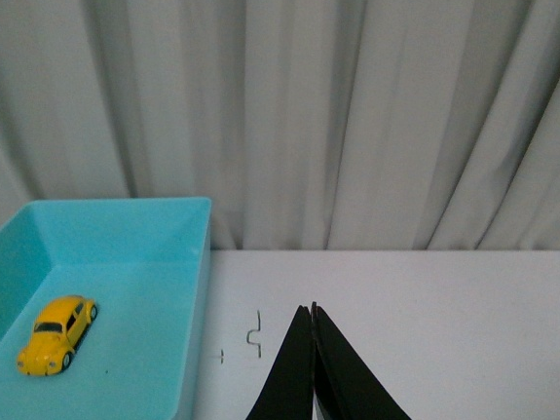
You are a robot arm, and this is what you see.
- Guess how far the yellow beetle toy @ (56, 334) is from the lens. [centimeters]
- About 39.7cm.
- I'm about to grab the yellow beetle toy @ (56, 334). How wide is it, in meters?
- About 0.047m.
